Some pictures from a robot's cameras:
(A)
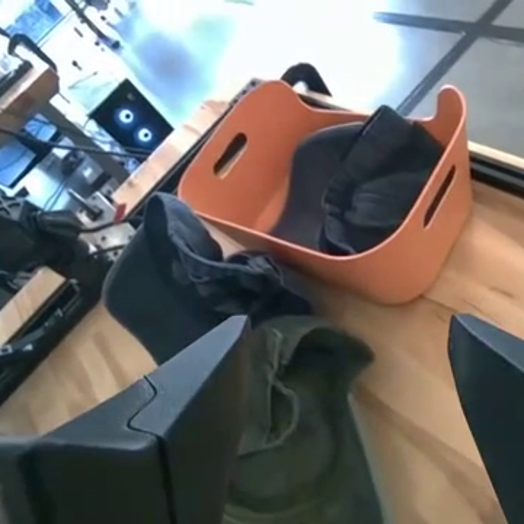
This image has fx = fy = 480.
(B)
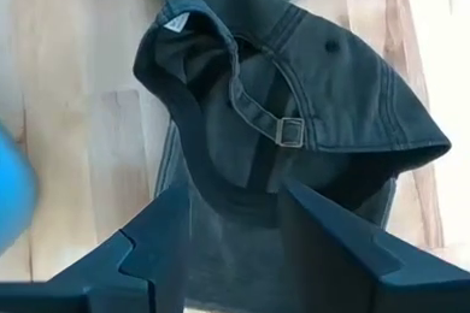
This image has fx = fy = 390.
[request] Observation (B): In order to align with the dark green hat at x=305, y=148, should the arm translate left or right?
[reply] right
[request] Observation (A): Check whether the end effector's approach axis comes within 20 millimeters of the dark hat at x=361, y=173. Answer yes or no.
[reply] no
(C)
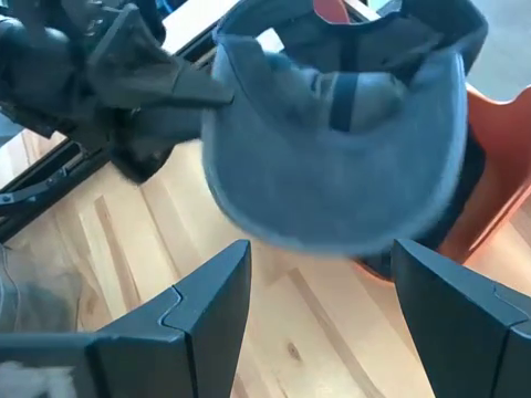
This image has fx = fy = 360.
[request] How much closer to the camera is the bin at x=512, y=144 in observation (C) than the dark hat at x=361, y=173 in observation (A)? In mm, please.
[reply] 185 millimeters
